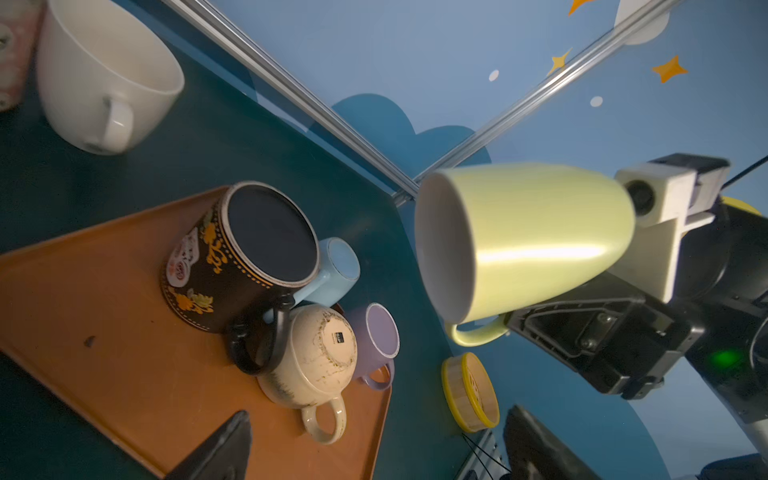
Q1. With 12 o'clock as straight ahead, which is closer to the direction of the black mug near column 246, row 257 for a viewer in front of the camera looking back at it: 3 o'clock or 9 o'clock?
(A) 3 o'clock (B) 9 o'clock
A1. (A) 3 o'clock

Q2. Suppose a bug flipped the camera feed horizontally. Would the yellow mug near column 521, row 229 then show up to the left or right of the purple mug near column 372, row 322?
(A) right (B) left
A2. (B) left

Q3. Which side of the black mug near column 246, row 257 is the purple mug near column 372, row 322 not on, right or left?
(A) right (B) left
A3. (B) left

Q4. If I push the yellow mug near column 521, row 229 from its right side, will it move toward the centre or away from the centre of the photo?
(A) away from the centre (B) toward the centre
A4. (B) toward the centre

